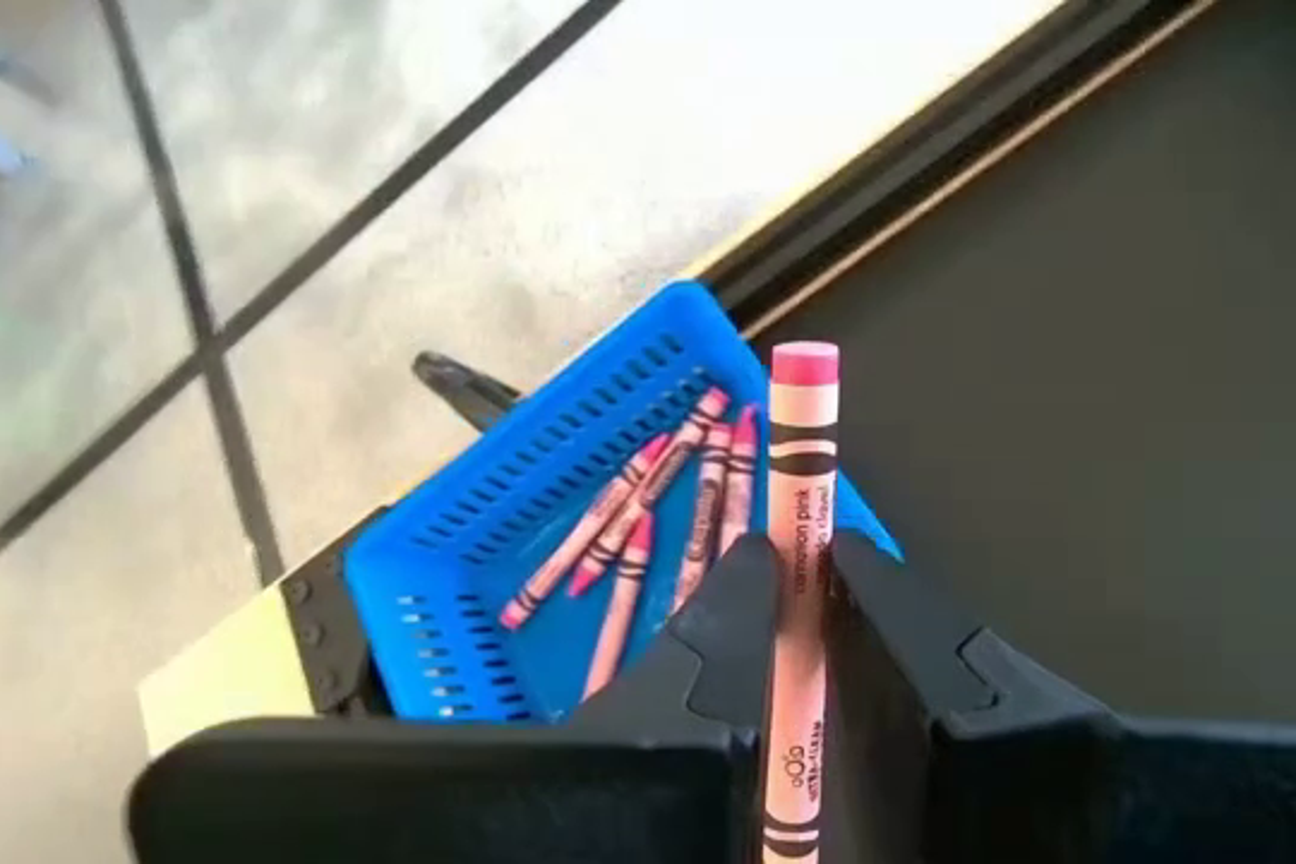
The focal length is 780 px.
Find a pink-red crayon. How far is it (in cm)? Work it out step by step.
Pixel: (606, 505)
Edge pixels: (506, 625), (664, 434)
Size in the image = √((664 − 506)² + (625 − 434)²) = 248 px
Real size ≈ 9.3 cm
Depth = focal length × real size / size in the image = 780 × 9.3 / 248 = 29.3 cm
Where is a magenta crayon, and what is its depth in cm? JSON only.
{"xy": [714, 404], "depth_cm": 27.8}
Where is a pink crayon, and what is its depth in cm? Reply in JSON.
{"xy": [639, 543], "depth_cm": 27.9}
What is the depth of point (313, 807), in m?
0.04
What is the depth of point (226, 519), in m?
1.51
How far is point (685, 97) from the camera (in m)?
1.33
